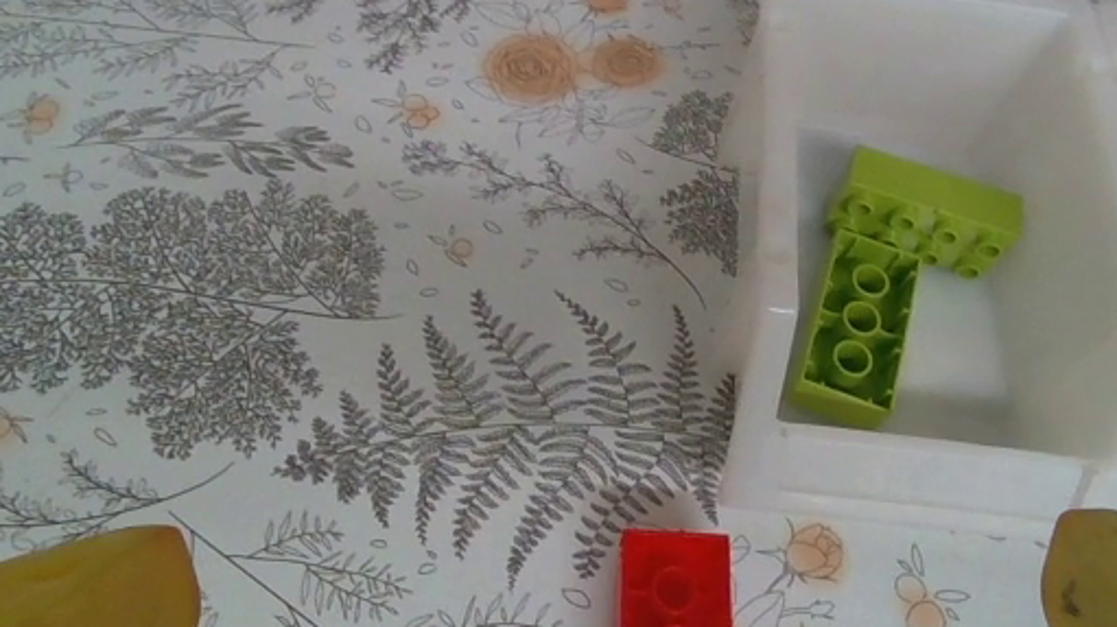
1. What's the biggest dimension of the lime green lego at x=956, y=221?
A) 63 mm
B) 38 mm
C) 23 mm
A
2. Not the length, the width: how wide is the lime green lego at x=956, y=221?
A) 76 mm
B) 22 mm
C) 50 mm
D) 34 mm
D
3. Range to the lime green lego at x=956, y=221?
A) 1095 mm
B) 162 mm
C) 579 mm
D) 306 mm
D
